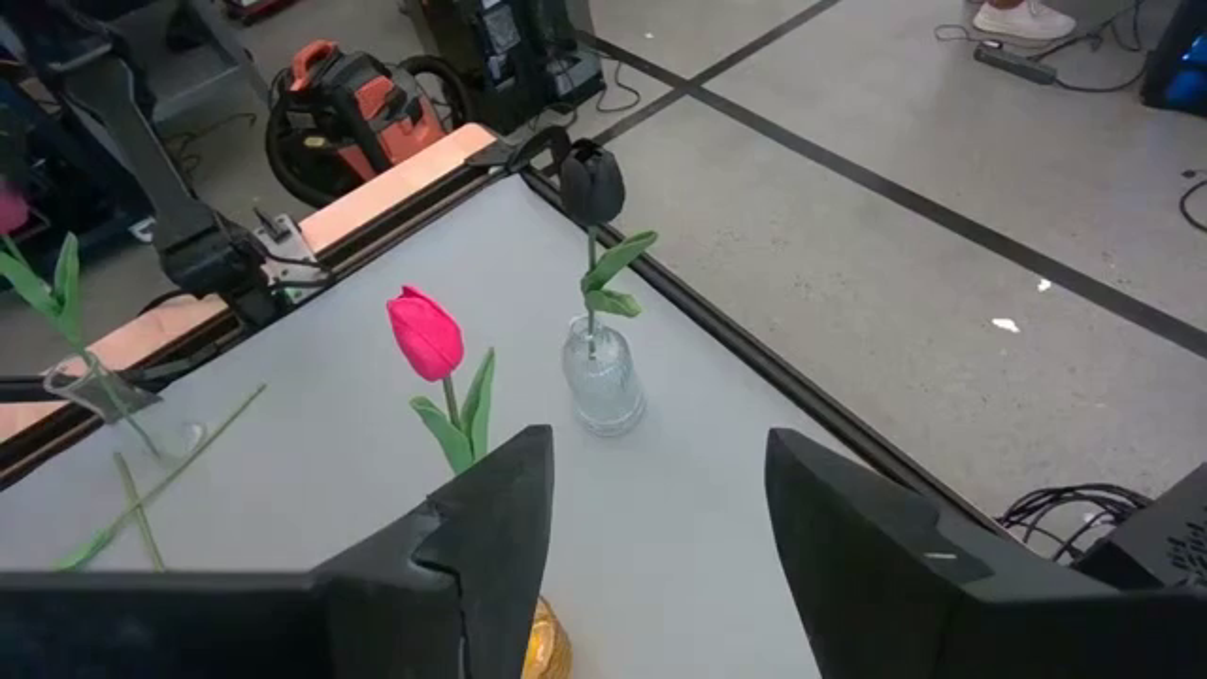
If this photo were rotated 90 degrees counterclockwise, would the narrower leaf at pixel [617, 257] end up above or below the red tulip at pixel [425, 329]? Above.
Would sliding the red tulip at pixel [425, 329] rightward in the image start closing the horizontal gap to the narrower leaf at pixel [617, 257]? Yes.
